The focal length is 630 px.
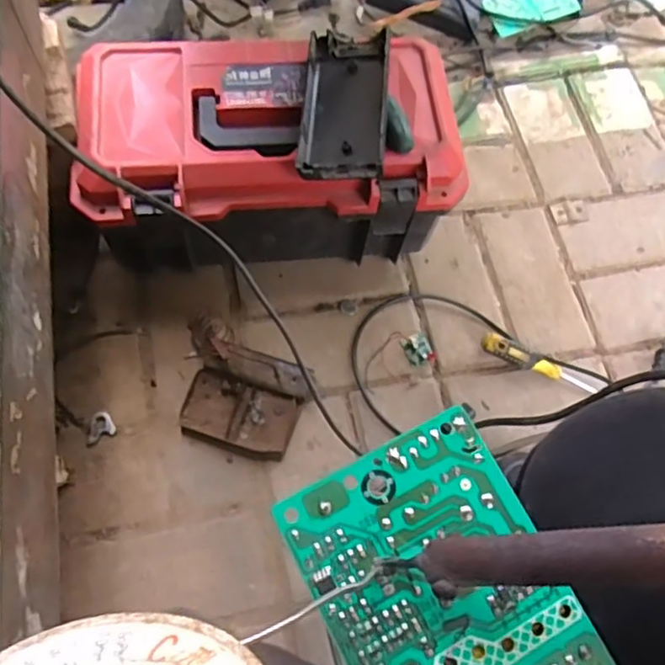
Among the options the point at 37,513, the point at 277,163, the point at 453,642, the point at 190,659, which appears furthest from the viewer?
the point at 277,163

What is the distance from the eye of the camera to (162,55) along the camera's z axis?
59.4cm

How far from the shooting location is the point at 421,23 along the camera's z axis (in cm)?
87.5

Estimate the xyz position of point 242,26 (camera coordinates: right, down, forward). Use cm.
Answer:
(-11.9, -40.7, 84.3)

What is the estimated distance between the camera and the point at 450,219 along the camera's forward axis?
2.506 ft

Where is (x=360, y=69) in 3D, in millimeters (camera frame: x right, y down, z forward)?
(26, -244, 588)

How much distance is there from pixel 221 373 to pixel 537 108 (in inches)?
21.45

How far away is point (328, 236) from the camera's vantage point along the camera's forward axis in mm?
658

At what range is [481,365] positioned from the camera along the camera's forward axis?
2.279 ft

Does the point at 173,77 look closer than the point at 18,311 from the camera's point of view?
No

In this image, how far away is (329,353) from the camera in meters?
0.677

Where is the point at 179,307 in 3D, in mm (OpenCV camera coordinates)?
(-165, -27, 684)

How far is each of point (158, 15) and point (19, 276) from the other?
477 mm

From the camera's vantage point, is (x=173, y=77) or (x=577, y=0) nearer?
(x=173, y=77)

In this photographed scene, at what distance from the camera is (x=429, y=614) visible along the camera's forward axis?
178mm

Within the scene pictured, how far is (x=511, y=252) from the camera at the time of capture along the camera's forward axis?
755mm

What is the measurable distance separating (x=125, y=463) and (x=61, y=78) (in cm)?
36.2

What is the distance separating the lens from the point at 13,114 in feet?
1.422

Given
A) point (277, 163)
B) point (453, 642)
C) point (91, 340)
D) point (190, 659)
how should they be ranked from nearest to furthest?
point (190, 659)
point (453, 642)
point (277, 163)
point (91, 340)

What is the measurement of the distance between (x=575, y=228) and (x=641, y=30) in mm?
363

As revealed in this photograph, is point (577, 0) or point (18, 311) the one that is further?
point (577, 0)

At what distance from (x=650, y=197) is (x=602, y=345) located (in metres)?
0.212

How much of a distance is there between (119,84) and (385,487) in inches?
20.63
